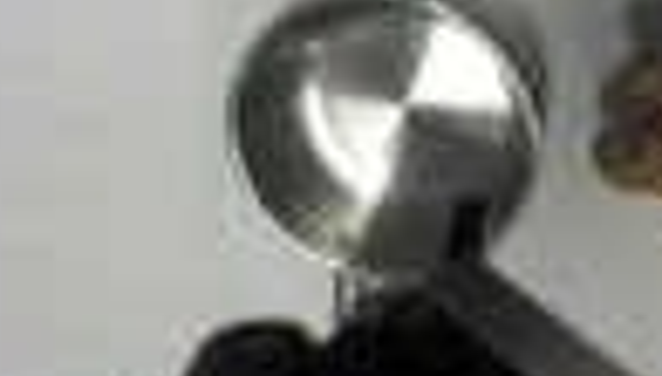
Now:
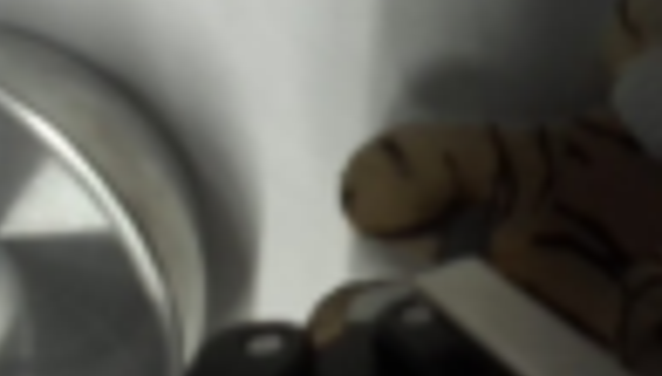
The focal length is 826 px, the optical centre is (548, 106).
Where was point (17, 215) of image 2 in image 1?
[422, 93]
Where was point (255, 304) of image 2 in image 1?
[540, 145]
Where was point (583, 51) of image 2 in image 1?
out of view
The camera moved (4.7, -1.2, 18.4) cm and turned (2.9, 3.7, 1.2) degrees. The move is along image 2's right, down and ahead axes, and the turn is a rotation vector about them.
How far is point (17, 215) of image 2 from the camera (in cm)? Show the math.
Match in image 1: (422, 93)
Lens distortion: small
Without the rotation = (422, 93) rotated by (-2.9, -3.7, -1.2) degrees = (367, 138)
Shift in x = 367 - 17 = 350 px
Pixels from centre = 367 - 548 = -181 px
Depth = (focal length * move right - pixels from centre * move ahead) / shift = (826 * 4.7 - (-181) * 18.4) / 350 = (3882.2 - (-3330.4)) / 350 = 7212.6 / 350 = 20.6 cm
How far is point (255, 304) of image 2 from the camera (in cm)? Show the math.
Match in image 1: (540, 145)
Lens distortion: small
Without the rotation = (540, 145) rotated by (-2.9, -3.7, -1.2) degrees = (488, 188)
Shift in x = 488 - 255 = 233 px
Pixels from centre = 488 - 548 = -60 px
Depth = (focal length * move right - pixels from centre * move ahead) / shift = (826 * 4.7 - (-60) * 18.4) / 233 = (3882.2 - (-1104)) / 233 = 4986.2 / 233 = 21.4 cm
